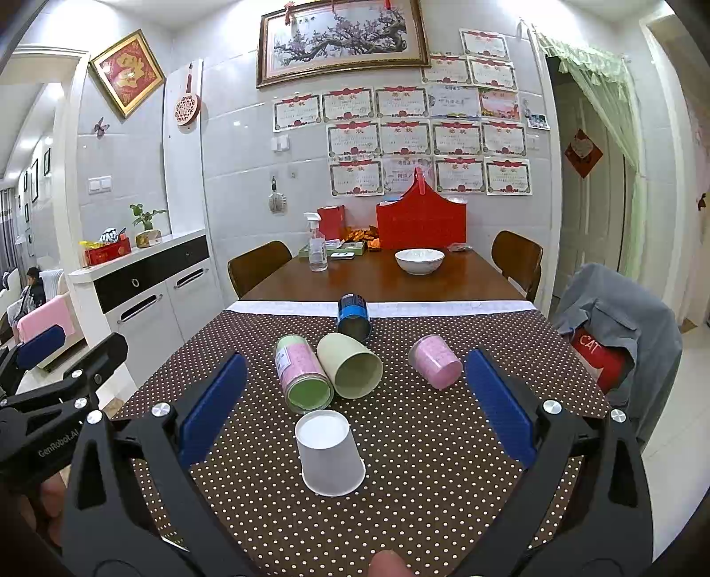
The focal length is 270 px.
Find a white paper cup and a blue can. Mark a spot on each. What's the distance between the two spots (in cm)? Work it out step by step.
White paper cup: pixel (331, 463), depth ≈ 21.6 cm
Blue can: pixel (353, 321), depth ≈ 51.3 cm
Offset across the image ≈ 9.4 cm
Depth offset = 51.3 - 21.6 = 29.7 cm
Straight-line distance = √(offset across the image² + depth offset²) = √(9.4² + 29.7²) = 31.2 cm
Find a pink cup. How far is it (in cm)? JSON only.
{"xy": [435, 361], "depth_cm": 37.7}
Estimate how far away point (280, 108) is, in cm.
130.0
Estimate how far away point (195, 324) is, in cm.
142.3
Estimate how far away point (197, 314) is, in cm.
145.5
